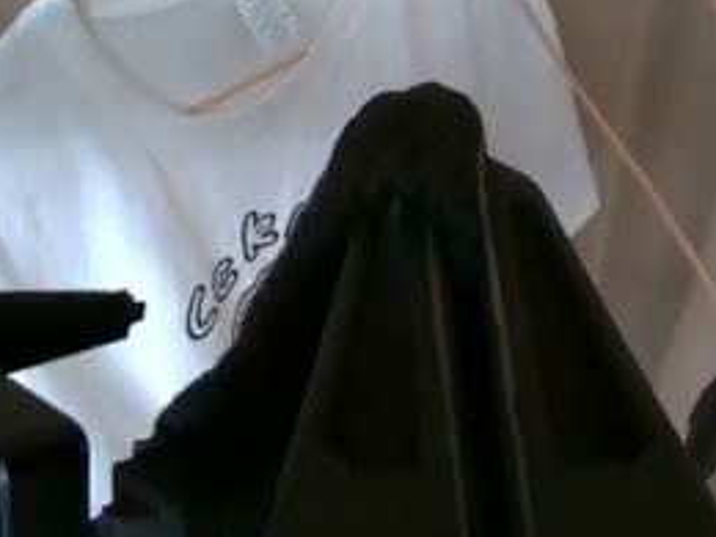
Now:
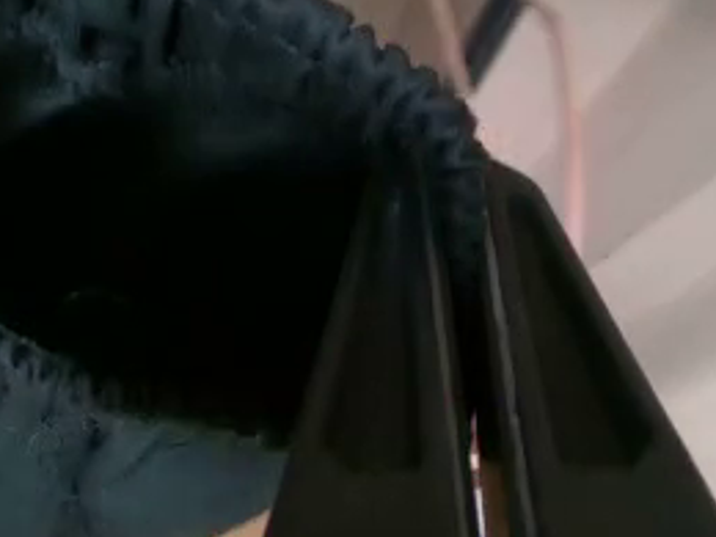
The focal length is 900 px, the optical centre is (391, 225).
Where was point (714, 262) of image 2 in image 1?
out of view
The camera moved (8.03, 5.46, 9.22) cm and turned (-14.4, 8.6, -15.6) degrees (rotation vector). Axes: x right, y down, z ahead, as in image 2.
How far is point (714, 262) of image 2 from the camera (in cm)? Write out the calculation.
In image 1: out of view, so can't triangulate
Estimated depth ≈ 86.7 cm
